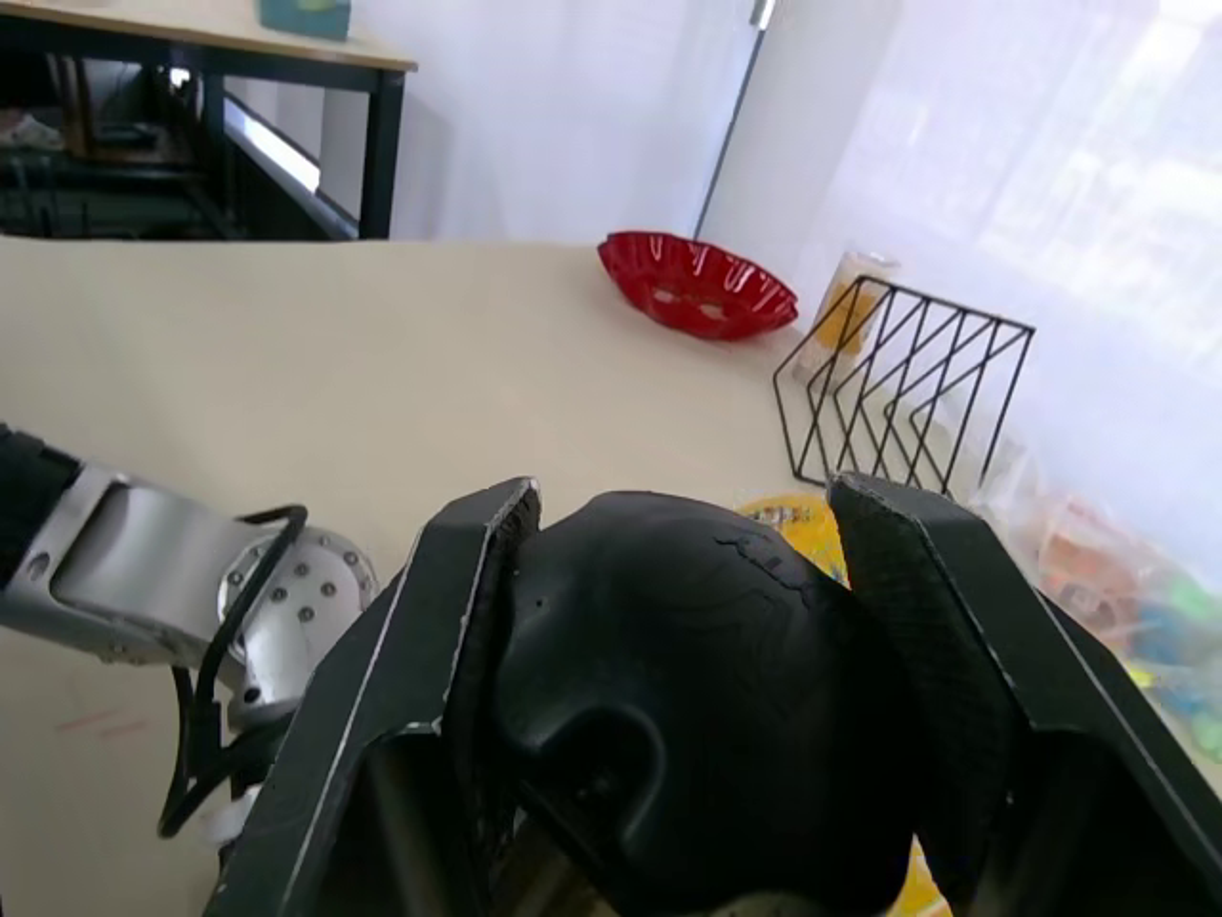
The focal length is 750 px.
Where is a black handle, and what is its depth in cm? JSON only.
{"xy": [671, 707], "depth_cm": 6.3}
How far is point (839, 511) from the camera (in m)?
0.093
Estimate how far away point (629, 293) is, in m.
0.881
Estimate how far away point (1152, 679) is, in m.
0.537
